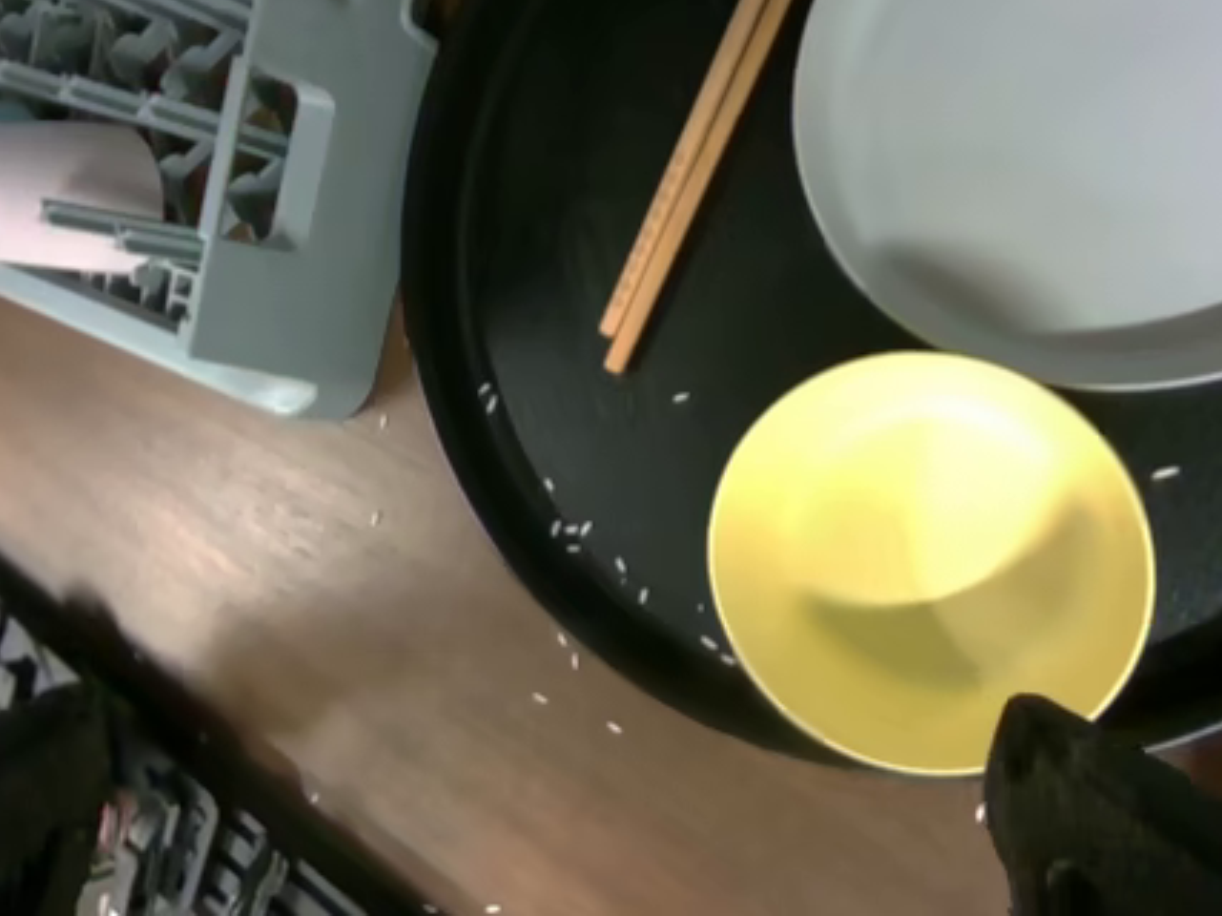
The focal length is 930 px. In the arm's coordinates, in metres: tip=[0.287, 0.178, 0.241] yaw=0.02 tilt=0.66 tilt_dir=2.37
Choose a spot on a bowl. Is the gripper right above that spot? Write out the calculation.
Bowl: pixel (934, 559)
Where the gripper would land: (895, 517)
Error right in the picture: about 0.012 m
Error up in the picture: about -0.013 m
Picture right, in the arm's axes = (cos(yaw), sin(yaw)) = (cos(0.02), sin(0.02)) = (1.000, 0.020)
Picture up, in the arm's axes = (-sin(yaw), cos(yaw)) = (-0.020, 1.000)
Move = error right * picture right + error up * picture up = 0.012 * (1.000, 0.020) + (-0.013) * (-0.020, 1.000) = (0.012, -0.013) m
Target = tip + move = (0.287, 0.178) + (0.012, -0.013) = (0.299, 0.165) m
Distance to move = sqrt(0.012^2 + (-0.013)^2) = 0.018 m
Lined up (within 0.02 m)? 0.018 < 0.02, so yes
